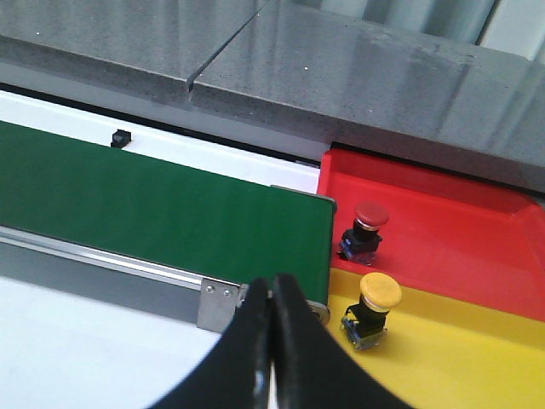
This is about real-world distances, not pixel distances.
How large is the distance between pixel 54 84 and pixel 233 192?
39.7 centimetres

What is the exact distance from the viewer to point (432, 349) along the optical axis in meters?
0.423

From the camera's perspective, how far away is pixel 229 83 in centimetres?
61.5

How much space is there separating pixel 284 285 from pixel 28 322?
1.183 ft

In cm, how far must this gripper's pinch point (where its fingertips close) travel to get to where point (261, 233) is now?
30.0

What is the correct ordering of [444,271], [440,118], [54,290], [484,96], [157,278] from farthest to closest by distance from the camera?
[484,96], [440,118], [444,271], [54,290], [157,278]

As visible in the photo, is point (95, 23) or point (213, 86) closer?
point (213, 86)

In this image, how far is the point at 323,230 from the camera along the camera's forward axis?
1.434ft

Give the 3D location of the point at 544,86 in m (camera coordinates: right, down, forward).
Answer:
(0.575, -0.226, 0.885)

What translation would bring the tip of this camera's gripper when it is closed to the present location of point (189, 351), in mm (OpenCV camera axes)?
(-76, 110, 264)

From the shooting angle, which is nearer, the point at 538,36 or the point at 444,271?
the point at 444,271

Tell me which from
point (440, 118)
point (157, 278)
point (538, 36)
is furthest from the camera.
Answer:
point (538, 36)

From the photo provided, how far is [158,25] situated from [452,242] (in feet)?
1.998

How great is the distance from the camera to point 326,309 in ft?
1.181

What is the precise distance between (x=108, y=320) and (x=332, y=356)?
1.201ft

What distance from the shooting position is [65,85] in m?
0.656

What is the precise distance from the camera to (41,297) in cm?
39.9

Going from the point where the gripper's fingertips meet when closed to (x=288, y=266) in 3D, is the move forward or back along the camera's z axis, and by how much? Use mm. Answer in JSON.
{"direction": "forward", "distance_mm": 272}

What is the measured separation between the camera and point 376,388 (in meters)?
0.065

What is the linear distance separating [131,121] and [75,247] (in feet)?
1.159

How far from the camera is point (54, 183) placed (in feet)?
1.392

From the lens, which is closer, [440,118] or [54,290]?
[54,290]

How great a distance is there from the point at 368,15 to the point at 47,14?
2.563ft

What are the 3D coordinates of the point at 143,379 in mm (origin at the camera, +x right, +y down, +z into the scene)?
(-106, 155, 354)

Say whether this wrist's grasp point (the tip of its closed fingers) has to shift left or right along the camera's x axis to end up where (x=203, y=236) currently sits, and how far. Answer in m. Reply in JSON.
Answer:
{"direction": "left", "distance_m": 0.067}

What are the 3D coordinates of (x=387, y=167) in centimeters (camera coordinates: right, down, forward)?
(17.5, -4.1, 63.0)

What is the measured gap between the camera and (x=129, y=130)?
0.649 metres
